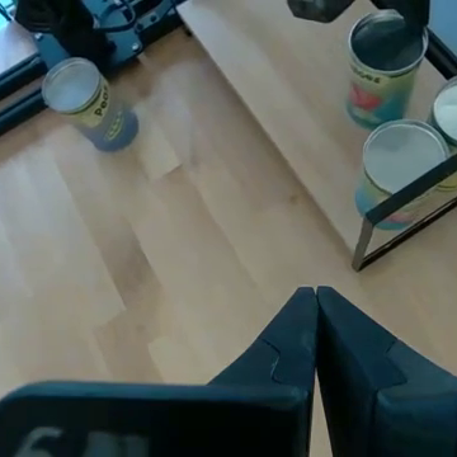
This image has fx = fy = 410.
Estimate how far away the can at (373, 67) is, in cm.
38.5
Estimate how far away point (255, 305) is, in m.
0.46
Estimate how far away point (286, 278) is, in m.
0.46
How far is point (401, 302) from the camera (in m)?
0.44
